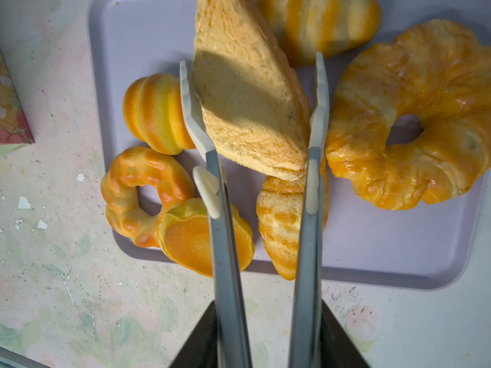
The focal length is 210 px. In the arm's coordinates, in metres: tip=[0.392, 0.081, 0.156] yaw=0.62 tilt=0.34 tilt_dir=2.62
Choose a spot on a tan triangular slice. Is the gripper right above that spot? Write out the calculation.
Tan triangular slice: at (251, 104)
Going straight down, the gripper lands at: (277, 232)
Offset right in the picture ≈ -0.015 m
Offset up in the picture ≈ 0.096 m
Picture right, in the arm's axes = (cos(yaw), sin(yaw)) = (cos(0.62), sin(0.62)) = (0.814, 0.581)
Picture up, in the arm's axes = (-sin(yaw), cos(yaw)) = (-0.581, 0.814)
Move = offset right × picture right + offset up × picture up = -0.015 × (0.814, 0.581) + 0.096 × (-0.581, 0.814) = (-0.068, 0.069) m
Target = tip + move = (0.392, 0.081) + (-0.068, 0.069) = (0.324, 0.150) m
Length of the move = √((-0.068)² + 0.069²) = 0.097 m
Lined up (within 0.02 m)? 0.097 ≥ 0.02, so no
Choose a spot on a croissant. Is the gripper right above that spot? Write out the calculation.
Croissant: at (282, 221)
Going straight down, the gripper lands at: (277, 232)
Offset right in the picture ≈ 0.006 m
Offset up in the picture ≈ 0.012 m
Picture right, in the arm's axes = (cos(yaw), sin(yaw)) = (cos(0.62), sin(0.62)) = (0.814, 0.581)
Picture up, in the arm's axes = (-sin(yaw), cos(yaw)) = (-0.581, 0.814)
Move = offset right × picture right + offset up × picture up = 0.006 × (0.814, 0.581) + 0.012 × (-0.581, 0.814) = (-0.002, 0.013) m
Target = tip + move = (0.392, 0.081) + (-0.002, 0.013) = (0.390, 0.094) m
Length of the move = √((-0.002)² + 0.013²) = 0.013 m
Lined up (within 0.02 m)? 0.013 < 0.02, so yes
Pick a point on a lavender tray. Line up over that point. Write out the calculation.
Lavender tray: at (396, 247)
Going straight down, the gripper lands at: (277, 232)
Offset right in the picture ≈ 0.121 m
Offset up in the picture ≈ -0.025 m
Picture right, in the arm's axes = (cos(yaw), sin(yaw)) = (cos(0.62), sin(0.62)) = (0.814, 0.581)
Picture up, in the arm's axes = (-sin(yaw), cos(yaw)) = (-0.581, 0.814)
Move = offset right × picture right + offset up × picture up = 0.121 × (0.814, 0.581) + (-0.025) × (-0.581, 0.814) = (0.113, 0.050) m
Target = tip + move = (0.392, 0.081) + (0.113, 0.050) = (0.505, 0.131) m
Length of the move = √(0.113² + 0.050²) = 0.124 m
Lined up already (within 0.02 m)? 0.124 ≥ 0.02, so no
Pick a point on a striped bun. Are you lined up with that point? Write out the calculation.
Striped bun: at (150, 111)
Going straight down, the gripper lands at: (277, 232)
Offset right in the picture ≈ -0.111 m
Offset up in the picture ≈ 0.101 m
Picture right, in the arm's axes = (cos(yaw), sin(yaw)) = (cos(0.62), sin(0.62)) = (0.814, 0.581)
Picture up, in the arm's axes = (-sin(yaw), cos(yaw)) = (-0.581, 0.814)
Move = offset right × picture right + offset up × picture up = -0.111 × (0.814, 0.581) + 0.101 × (-0.581, 0.814) = (-0.149, 0.018) m
Target = tip + move = (0.392, 0.081) + (-0.149, 0.018) = (0.243, 0.099) m
Length of the move = √((-0.149)² + 0.018²) = 0.150 m
Lined up (within 0.02 m)? 0.150 ≥ 0.02, so no
